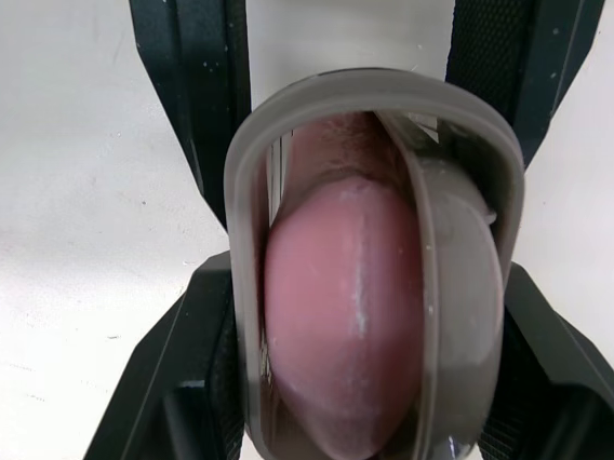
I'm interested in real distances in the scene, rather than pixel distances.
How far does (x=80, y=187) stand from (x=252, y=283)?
93mm

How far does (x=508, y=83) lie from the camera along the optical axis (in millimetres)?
67

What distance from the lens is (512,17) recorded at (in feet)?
0.216

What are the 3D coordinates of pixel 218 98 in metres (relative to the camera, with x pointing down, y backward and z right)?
(-0.021, -0.065, -0.014)

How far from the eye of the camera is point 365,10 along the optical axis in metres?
0.110

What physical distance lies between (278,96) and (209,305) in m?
0.035

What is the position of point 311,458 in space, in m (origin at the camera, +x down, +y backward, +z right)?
(0.037, -0.068, 0.001)

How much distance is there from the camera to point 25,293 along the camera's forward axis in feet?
0.448

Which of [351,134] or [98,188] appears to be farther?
[98,188]

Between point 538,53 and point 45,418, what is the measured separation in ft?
0.584

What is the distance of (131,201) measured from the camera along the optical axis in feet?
0.430

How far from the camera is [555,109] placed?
69 mm

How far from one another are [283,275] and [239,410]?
24 mm

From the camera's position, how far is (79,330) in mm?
140

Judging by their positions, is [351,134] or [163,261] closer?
[351,134]

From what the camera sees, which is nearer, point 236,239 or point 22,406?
point 236,239

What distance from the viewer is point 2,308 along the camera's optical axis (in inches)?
5.41

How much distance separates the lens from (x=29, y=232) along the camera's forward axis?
132mm

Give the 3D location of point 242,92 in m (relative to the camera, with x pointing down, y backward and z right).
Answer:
(-0.022, -0.067, -0.010)

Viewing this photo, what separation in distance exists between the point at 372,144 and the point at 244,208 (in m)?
0.023
